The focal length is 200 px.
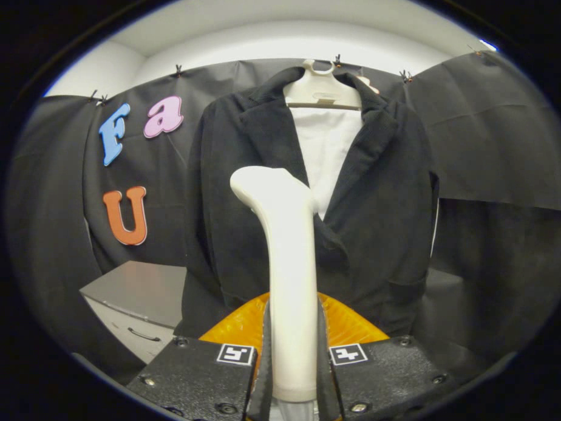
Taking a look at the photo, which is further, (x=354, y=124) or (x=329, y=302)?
(x=354, y=124)

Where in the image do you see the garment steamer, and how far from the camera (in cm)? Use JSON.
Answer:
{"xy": [290, 280], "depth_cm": 11.0}

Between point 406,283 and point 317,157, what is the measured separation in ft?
0.807

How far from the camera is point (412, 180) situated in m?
0.237

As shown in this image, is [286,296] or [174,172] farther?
[174,172]

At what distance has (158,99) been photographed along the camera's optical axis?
1.949 ft

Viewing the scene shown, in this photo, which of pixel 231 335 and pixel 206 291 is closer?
pixel 231 335

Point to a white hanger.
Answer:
[322, 92]

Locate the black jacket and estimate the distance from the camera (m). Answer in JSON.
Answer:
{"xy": [376, 226], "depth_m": 0.241}

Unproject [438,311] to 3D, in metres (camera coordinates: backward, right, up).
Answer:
(-0.547, 0.712, -0.532)

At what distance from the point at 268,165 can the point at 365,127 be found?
14.8 centimetres

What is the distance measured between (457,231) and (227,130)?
86.8cm

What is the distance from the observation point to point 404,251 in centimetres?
23.7

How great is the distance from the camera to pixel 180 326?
24.2 centimetres

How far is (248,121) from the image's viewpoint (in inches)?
9.44

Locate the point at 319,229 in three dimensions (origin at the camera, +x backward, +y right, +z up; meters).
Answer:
(-0.236, 0.047, -0.027)

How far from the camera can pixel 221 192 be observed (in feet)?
0.824

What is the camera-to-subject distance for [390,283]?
0.231 m

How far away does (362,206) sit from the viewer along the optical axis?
0.796ft

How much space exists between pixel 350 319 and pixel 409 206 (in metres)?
0.222
